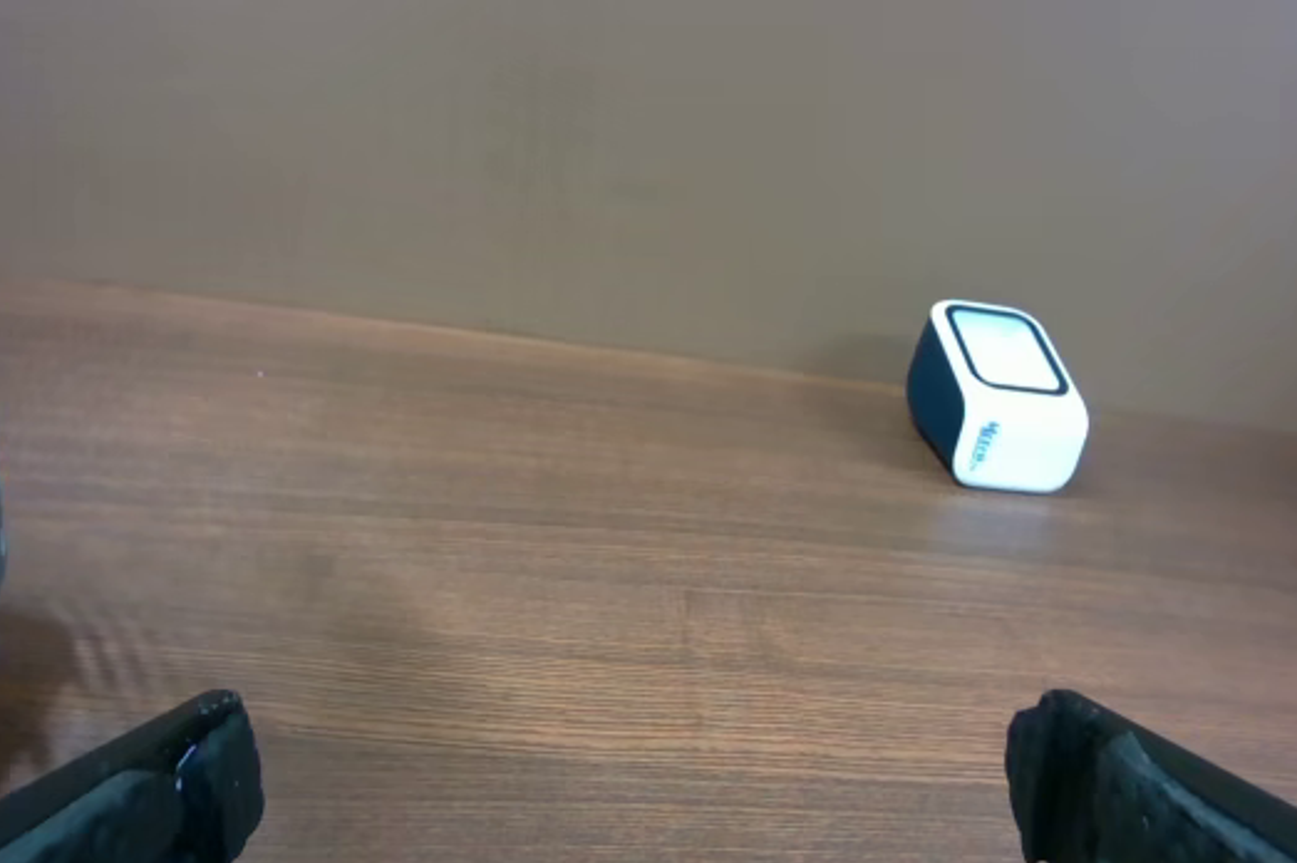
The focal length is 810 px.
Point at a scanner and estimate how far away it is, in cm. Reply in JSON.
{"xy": [993, 395], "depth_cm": 51.4}
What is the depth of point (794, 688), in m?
0.352
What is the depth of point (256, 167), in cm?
55.6
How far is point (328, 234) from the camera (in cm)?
58.3
